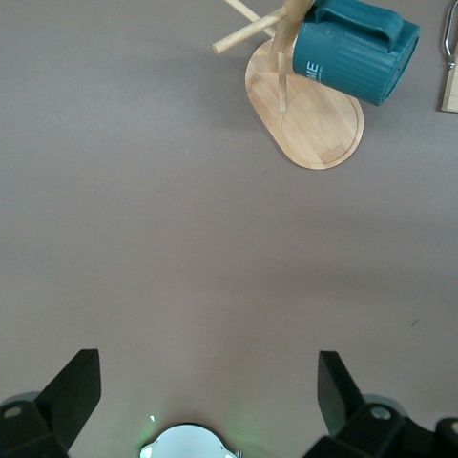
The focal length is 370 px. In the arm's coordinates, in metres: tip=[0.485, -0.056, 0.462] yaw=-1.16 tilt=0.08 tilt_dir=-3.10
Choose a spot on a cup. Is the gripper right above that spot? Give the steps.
Cup: at (357, 53)
Spot straight below the gripper: (234, 223)
Offset right in the picture ≈ 0.123 m
Offset up in the picture ≈ 0.192 m
Picture right, in the arm's axes = (cos(yaw), sin(yaw)) = (cos(-1.16), sin(-1.16)) = (0.399, -0.917)
Picture up, in the arm's axes = (-sin(yaw), cos(yaw)) = (0.917, 0.399)
Move = offset right · picture right + offset up · picture up = 0.123 · (0.399, -0.917) + 0.192 · (0.917, 0.399) = (0.225, -0.036) m
Goal = tip + move = (0.485, -0.056) + (0.225, -0.036) = (0.710, -0.092) m
Length of the move = √(0.225² + (-0.036)²) = 0.228 m
Lined up (within 0.02 m)? 0.228 ≥ 0.02, so no
